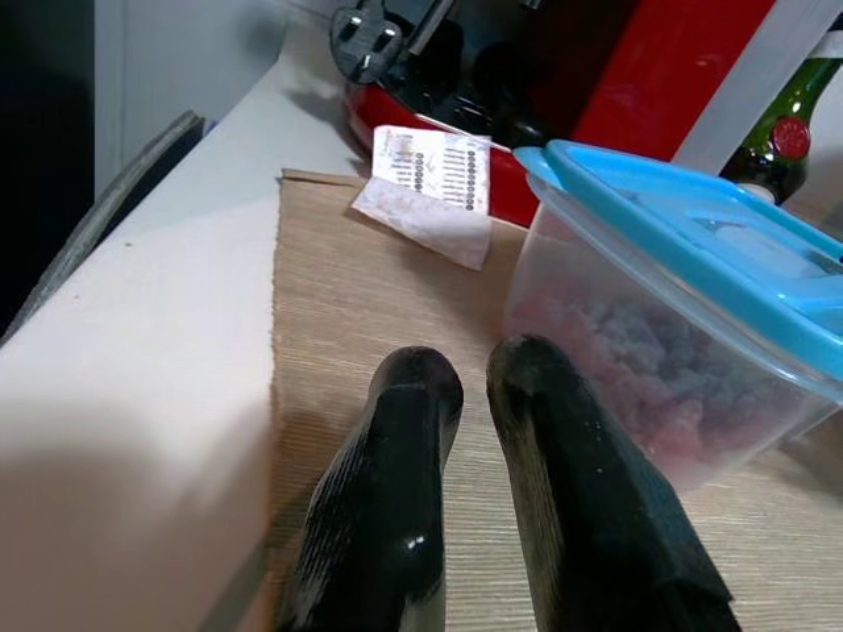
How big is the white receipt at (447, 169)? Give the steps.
Real span ≈ 7.2 cm
Edge pixels: (373, 157), (489, 177)
Apparent span = √((489 − 373)² + (177 − 157)²) = 118 px
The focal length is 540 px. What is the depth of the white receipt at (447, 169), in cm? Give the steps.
Distance from the camera = focal length × real span ÷ apparent span = 540 × 7.2 ÷ 118 = 32.9 cm
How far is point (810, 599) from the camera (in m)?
0.194
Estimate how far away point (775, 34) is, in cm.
29.8
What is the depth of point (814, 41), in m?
0.305
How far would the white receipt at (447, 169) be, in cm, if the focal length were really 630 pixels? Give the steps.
Distance from the camera = focal length × real span ÷ apparent span = 630 × 7.2 ÷ 118 = 38.4 cm
